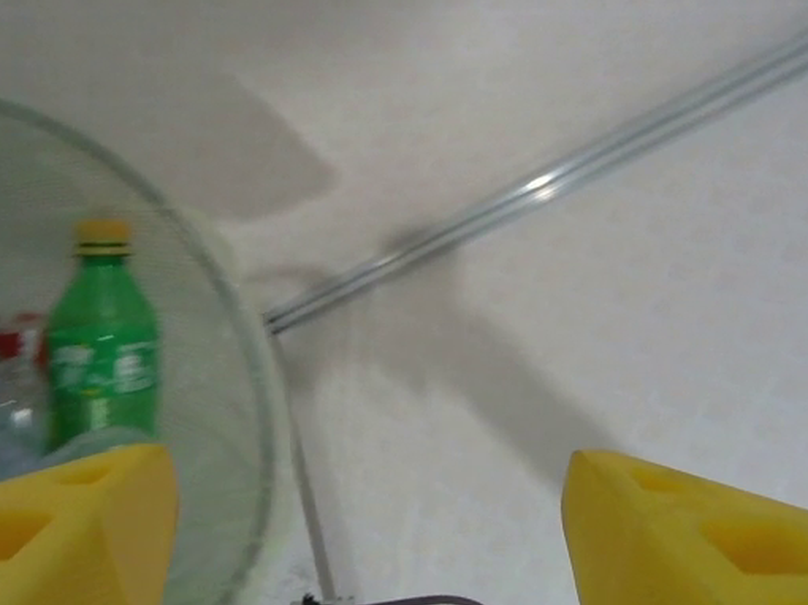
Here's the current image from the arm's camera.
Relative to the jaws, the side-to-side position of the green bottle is 15 centimetres left.
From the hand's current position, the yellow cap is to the left.
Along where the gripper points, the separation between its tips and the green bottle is 21 centimetres.
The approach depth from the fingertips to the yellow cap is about 24 centimetres.
